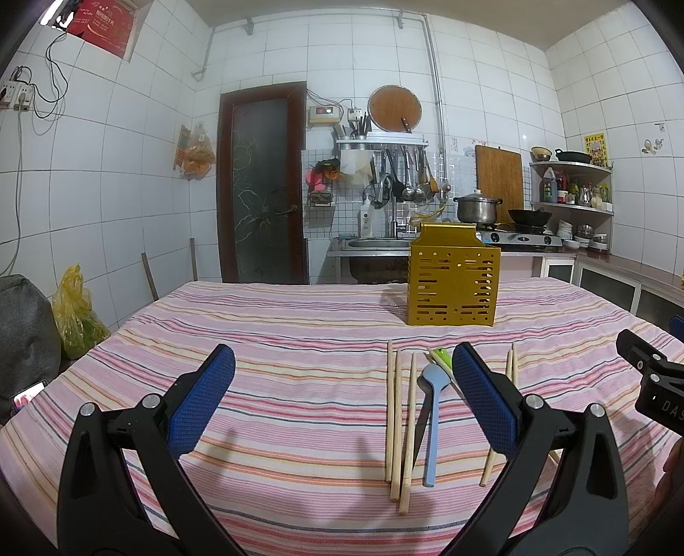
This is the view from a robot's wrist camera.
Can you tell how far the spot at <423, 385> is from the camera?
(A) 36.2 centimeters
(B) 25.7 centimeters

(B) 25.7 centimeters

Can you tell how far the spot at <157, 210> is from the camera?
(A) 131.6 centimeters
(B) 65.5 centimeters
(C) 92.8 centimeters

(A) 131.6 centimeters

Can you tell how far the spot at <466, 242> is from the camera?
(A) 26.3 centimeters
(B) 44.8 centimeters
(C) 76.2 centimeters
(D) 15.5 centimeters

(B) 44.8 centimeters

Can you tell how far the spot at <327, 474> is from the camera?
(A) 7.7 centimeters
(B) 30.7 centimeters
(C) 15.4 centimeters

(C) 15.4 centimeters

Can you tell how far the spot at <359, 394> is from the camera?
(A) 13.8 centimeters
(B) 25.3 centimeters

(B) 25.3 centimeters

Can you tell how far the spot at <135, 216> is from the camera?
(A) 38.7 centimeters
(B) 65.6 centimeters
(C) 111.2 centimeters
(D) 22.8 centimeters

(C) 111.2 centimeters

